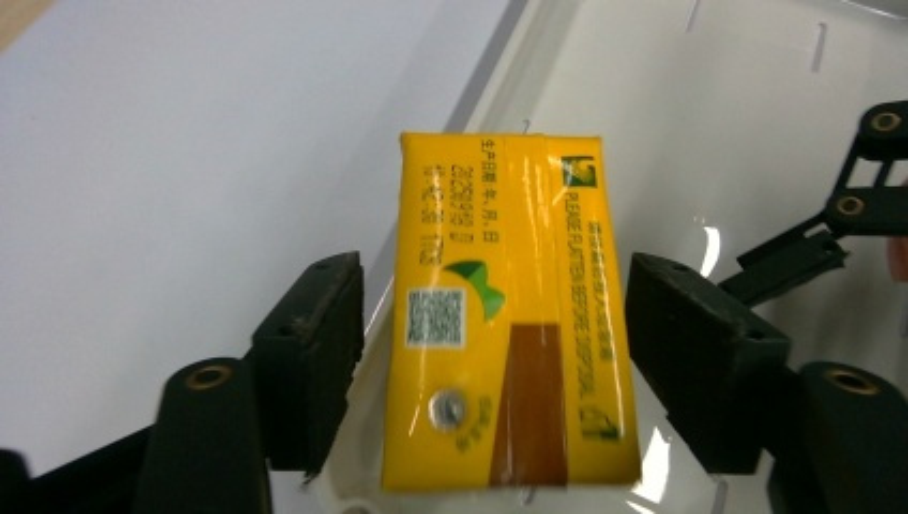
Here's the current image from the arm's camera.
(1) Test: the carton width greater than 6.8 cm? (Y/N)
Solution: N
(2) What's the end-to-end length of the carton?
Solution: 7.2 cm
